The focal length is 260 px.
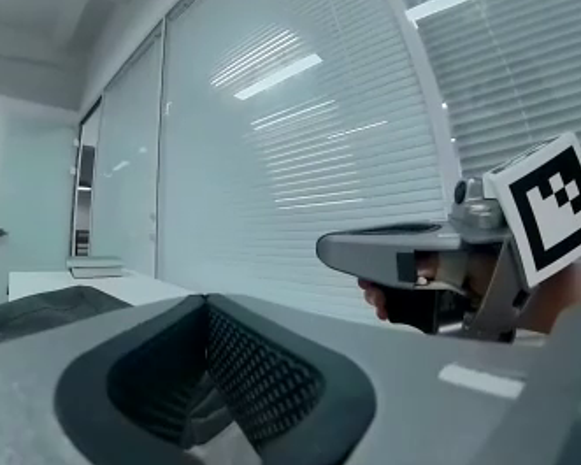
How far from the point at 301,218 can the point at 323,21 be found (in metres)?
0.57

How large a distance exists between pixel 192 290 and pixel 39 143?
2.76 metres

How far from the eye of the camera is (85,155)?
2.34m

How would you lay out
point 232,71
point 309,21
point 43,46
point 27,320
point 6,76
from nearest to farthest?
point 27,320 < point 309,21 < point 232,71 < point 6,76 < point 43,46

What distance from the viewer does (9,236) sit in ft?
5.76

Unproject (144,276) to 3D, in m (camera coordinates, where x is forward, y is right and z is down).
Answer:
(1.182, -0.690, 0.245)

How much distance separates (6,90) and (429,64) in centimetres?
369.4

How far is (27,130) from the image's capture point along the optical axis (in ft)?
5.89

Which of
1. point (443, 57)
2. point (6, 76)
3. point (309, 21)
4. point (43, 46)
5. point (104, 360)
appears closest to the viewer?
point (104, 360)

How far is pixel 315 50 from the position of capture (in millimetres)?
665

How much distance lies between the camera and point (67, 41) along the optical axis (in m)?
1.89

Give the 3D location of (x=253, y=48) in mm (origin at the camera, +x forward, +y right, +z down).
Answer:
(786, -96, -643)

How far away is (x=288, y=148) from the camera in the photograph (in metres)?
0.74

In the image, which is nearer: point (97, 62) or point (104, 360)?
point (104, 360)

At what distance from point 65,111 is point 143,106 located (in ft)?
6.77

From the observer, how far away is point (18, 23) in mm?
1338

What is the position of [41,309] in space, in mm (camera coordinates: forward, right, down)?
(367, -450, 181)

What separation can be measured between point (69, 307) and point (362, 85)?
850 mm

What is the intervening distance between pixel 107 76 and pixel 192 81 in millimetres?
1522

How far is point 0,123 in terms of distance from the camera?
1.53 meters

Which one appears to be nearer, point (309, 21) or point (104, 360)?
point (104, 360)

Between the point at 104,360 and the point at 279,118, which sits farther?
the point at 279,118

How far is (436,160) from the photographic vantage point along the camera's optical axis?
54.1 cm
